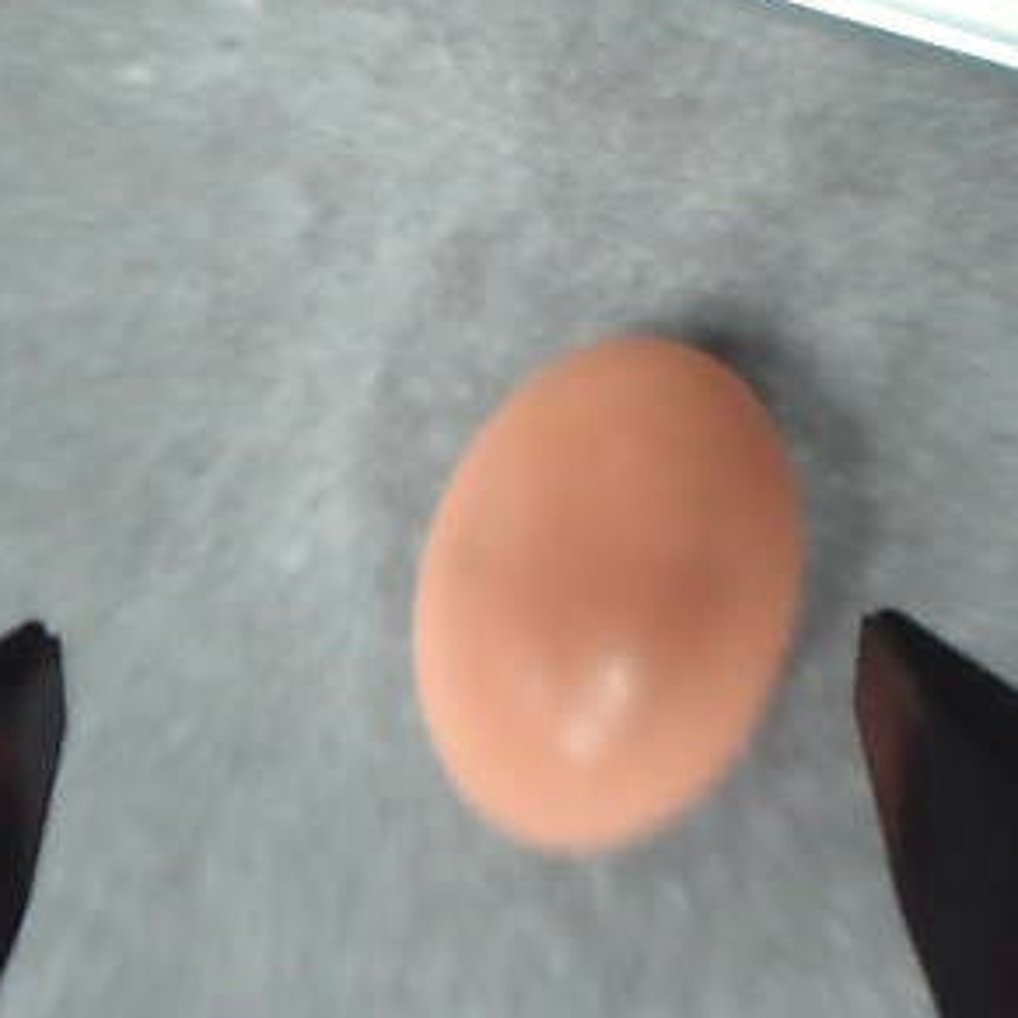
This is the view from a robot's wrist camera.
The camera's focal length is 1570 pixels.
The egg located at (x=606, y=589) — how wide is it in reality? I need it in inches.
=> Close to 1.7 in.
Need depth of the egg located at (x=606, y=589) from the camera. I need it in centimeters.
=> It's roughly 17.1 cm from the lens.
